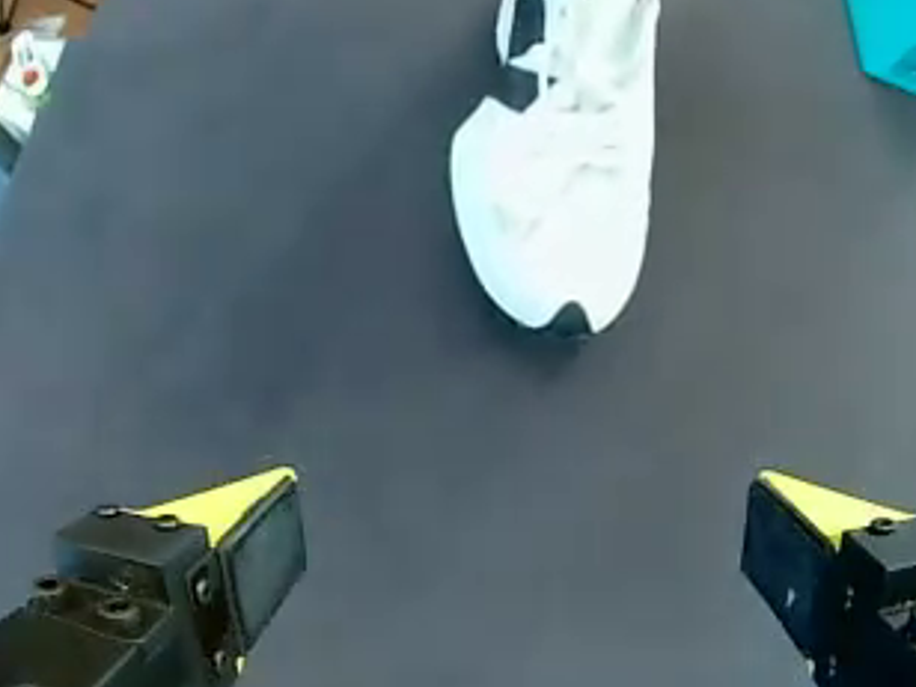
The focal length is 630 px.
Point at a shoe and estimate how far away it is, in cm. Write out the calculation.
Position in the image: (554, 156)
Edges: (474, 110), (652, 124)
Size in pixels = √((652 − 474)² + (124 − 110)²) = 179 px
True size ≈ 10.1 cm
Distance from the camera = focal length × true size ÷ size in pixels = 630 × 10.1 ÷ 179 = 35.5 cm
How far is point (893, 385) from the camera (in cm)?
38.1
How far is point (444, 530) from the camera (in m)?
0.311
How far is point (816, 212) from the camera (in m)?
0.420
